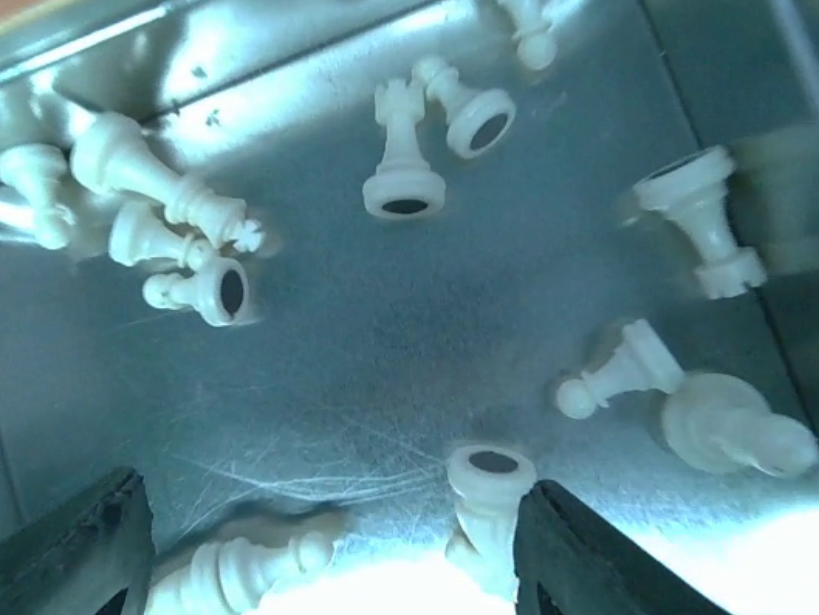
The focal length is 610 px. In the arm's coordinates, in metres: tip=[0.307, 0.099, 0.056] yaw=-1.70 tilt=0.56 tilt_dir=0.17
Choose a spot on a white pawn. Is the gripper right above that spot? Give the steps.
White pawn: pixel (229, 575)
Where the gripper would land: (376, 445)
Offset right in the image ≈ -0.031 m
Offset up in the image ≈ -0.027 m
Image right, in the arm's axes = (cos(yaw), sin(yaw)) = (cos(-1.70), sin(-1.70)) = (-0.129, -0.992)
Image up, in the arm's axes = (-sin(yaw), cos(yaw)) = (0.992, -0.129)
Move = offset right × image right + offset up × image up = -0.031 × (-0.129, -0.992) + (-0.027) × (0.992, -0.129) = (-0.023, 0.034) m
Goal = tip + move = (0.307, 0.099) + (-0.023, 0.034) = (0.284, 0.133) m
Length of the move = √((-0.023)² + 0.034²) = 0.041 m
Lined up (within 0.02 m)? 0.041 ≥ 0.02, so no
